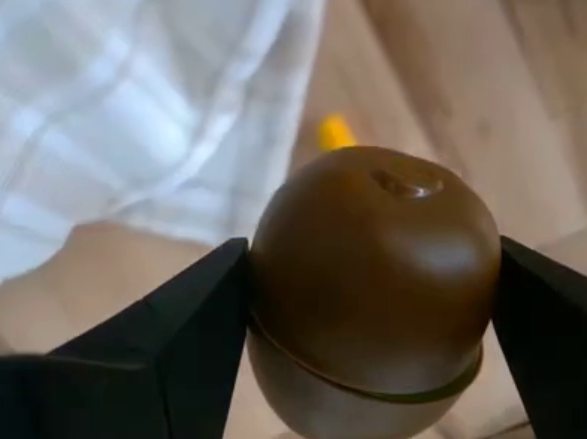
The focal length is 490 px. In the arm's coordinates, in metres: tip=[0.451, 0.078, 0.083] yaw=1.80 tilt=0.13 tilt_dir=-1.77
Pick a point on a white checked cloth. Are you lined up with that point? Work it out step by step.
White checked cloth: pixel (81, 39)
Where the gripper would land: (374, 257)
Error right in the picture ~ -0.086 m
Error up in the picture ~ 0.046 m
Picture right, in the arm's axes = (cos(yaw), sin(yaw)) = (cos(1.80), sin(1.80)) = (-0.227, 0.974)
Picture up, in the arm's axes = (-sin(yaw), cos(yaw)) = (-0.974, -0.227)
Move = error right * picture right + error up * picture up = -0.086 * (-0.227, 0.974) + 0.046 * (-0.974, -0.227) = (-0.025, -0.094) m
Goal = tip + move = (0.451, 0.078) + (-0.025, -0.094) = (0.426, -0.016) m
Distance to move = sqrt((-0.025)**2 + (-0.094)**2) = 0.097 m
Lined up (within 0.02 m)? 0.097 >= 0.02, so no
